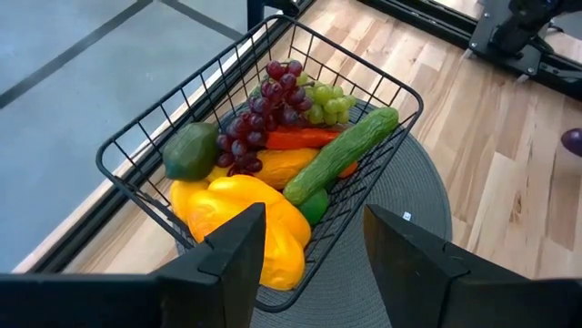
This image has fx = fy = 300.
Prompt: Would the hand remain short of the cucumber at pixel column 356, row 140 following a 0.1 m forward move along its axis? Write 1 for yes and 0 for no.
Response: 1

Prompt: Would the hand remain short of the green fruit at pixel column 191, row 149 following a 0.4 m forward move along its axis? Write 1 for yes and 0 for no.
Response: 0

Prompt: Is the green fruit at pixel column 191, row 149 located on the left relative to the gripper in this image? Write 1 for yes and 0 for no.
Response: 1

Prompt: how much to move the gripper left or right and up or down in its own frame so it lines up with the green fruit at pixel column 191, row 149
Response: The gripper should go 0.122 m to the left and 0.037 m down.

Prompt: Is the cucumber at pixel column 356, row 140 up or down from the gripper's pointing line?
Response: To aim directly at the cucumber at pixel column 356, row 140, the end effector must shift, in its own frame, down.

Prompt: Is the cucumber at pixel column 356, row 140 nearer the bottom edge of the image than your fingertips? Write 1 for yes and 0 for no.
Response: 0.

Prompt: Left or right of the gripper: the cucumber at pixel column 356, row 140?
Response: For the cucumber at pixel column 356, row 140, it's right.

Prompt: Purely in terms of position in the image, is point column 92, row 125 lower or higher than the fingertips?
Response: In the image, point column 92, row 125 appears higher than the fingertips.

